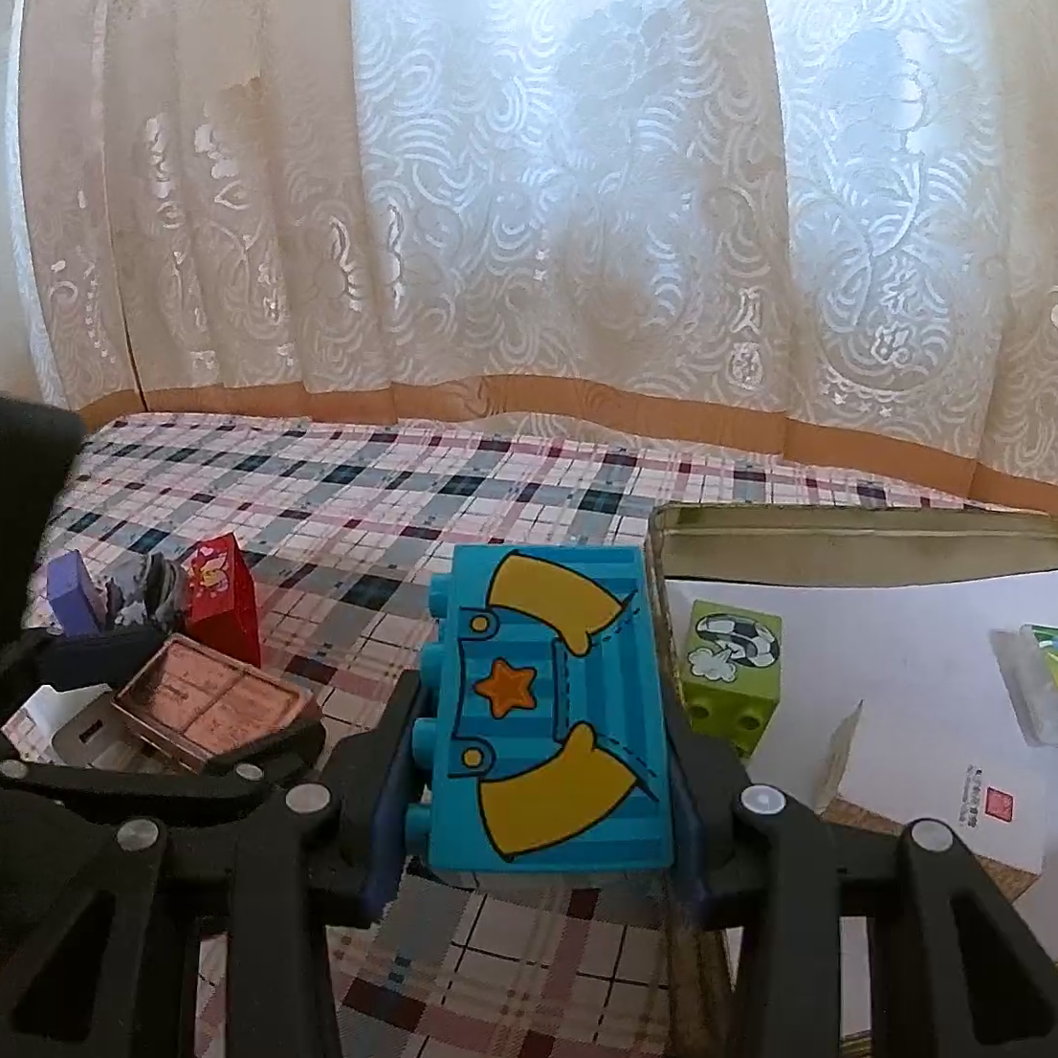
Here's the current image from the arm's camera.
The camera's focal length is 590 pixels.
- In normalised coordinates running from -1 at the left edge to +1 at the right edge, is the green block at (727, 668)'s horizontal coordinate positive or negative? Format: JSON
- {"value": "positive"}
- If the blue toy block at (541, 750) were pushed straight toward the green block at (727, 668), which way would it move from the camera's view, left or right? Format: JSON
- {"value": "right"}
